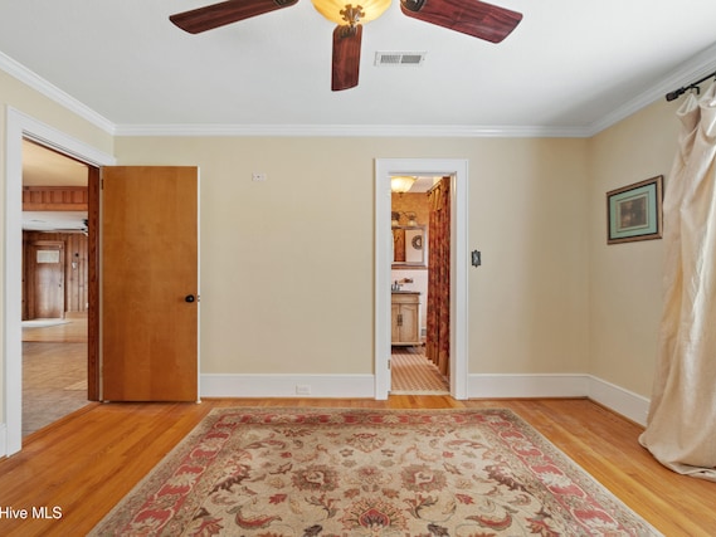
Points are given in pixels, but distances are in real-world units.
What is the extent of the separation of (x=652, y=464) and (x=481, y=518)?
1364mm

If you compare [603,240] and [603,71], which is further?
[603,240]

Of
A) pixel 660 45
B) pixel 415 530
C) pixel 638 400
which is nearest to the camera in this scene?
pixel 415 530

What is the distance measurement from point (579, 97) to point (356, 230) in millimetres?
2079

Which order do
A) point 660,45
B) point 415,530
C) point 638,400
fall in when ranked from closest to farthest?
point 415,530 < point 660,45 < point 638,400

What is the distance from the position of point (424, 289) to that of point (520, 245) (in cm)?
272

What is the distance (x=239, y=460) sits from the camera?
222 cm

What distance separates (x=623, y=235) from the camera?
9.99 feet

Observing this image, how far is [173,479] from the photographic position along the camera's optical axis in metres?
2.03

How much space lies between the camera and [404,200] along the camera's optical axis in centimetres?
614

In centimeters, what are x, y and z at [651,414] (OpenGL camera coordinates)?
(200, -100, -248)

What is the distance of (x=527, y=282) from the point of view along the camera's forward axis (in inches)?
135

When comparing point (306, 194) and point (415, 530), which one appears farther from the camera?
point (306, 194)

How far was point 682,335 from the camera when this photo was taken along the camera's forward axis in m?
2.25

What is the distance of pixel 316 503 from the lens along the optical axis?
1837 mm

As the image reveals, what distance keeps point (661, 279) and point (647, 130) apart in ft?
3.84

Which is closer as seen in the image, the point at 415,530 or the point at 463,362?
the point at 415,530

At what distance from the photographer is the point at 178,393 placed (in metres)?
3.16

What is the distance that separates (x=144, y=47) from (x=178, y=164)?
1.34 m

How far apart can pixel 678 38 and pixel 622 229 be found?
142cm

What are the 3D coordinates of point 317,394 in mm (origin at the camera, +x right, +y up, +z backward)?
(-385, -1185, -3351)

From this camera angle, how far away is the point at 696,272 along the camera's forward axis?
2.20 metres

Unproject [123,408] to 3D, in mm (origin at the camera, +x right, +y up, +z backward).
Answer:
(-2080, -1237, -3116)
